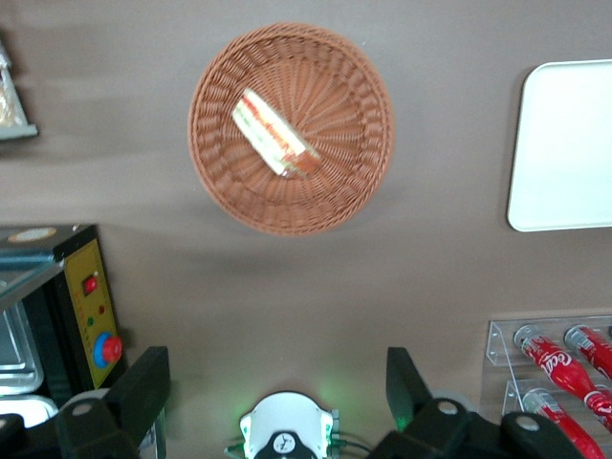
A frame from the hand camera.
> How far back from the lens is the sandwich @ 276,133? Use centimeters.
Somewhere near 47.8 cm.
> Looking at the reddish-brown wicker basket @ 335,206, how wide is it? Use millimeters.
I'd put it at 288 mm.
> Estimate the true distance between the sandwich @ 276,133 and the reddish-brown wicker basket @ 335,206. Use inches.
The distance is about 6.2 in.
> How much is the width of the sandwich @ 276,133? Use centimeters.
Somewhere near 5.5 cm.
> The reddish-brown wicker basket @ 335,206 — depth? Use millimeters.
It's roughly 581 mm from the lens.
